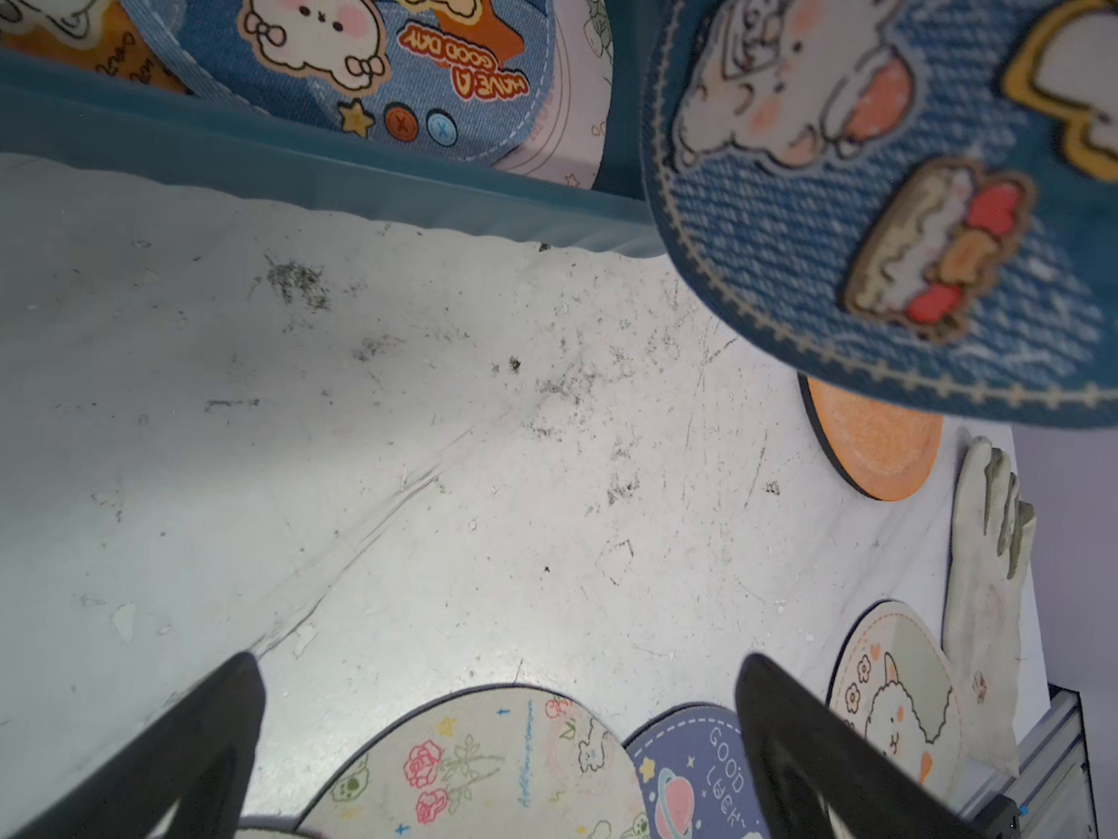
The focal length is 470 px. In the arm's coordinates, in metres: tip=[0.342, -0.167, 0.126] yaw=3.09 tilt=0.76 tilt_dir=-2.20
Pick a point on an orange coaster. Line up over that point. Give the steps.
Orange coaster: pixel (877, 441)
Going straight down, the gripper lands at: (388, 586)
Error right in the picture: about 0.369 m
Error up in the picture: about 0.068 m
Picture right, in the arm's axes = (cos(yaw), sin(yaw)) = (cos(3.09), sin(3.09)) = (-0.999, 0.052)
Picture up, in the arm's axes = (-sin(yaw), cos(yaw)) = (-0.052, -0.999)
Move = error right * picture right + error up * picture up = 0.369 * (-0.999, 0.052) + 0.068 * (-0.052, -0.999) = (-0.372, -0.049) m
New position = tip + move = (0.342, -0.167) + (-0.372, -0.049) = (-0.030, -0.216) m
Distance to move = sqrt((-0.372)^2 + (-0.049)^2) = 0.375 m
Lined up to begin with (within 0.02 m)? 0.375 >= 0.02, so no
